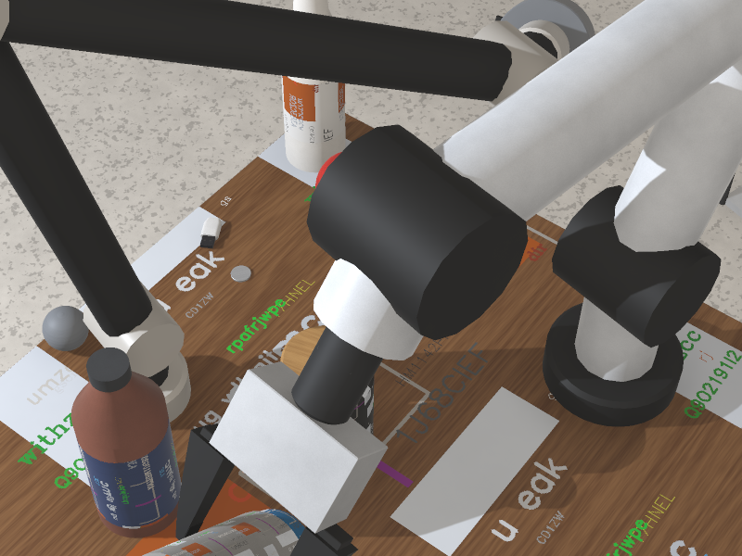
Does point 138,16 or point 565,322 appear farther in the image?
point 565,322

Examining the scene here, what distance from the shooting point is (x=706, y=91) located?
3.088 ft

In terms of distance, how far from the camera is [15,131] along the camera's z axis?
0.835 metres

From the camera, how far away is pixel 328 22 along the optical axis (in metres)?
0.887

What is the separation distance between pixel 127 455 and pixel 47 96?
1.551 m

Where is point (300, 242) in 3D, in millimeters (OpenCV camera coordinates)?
(-66, -34, 1260)

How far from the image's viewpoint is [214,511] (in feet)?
3.514

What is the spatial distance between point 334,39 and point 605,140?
0.644 ft

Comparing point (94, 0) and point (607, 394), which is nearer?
point (94, 0)

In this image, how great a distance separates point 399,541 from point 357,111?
1413 millimetres

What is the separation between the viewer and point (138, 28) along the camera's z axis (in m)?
0.808

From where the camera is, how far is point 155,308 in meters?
1.056

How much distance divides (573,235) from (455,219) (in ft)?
1.047

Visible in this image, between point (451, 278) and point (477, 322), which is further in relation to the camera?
point (477, 322)

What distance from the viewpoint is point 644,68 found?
0.820 meters

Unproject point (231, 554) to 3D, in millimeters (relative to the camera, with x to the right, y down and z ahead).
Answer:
(-89, 176, 849)

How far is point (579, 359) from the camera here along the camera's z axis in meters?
1.128
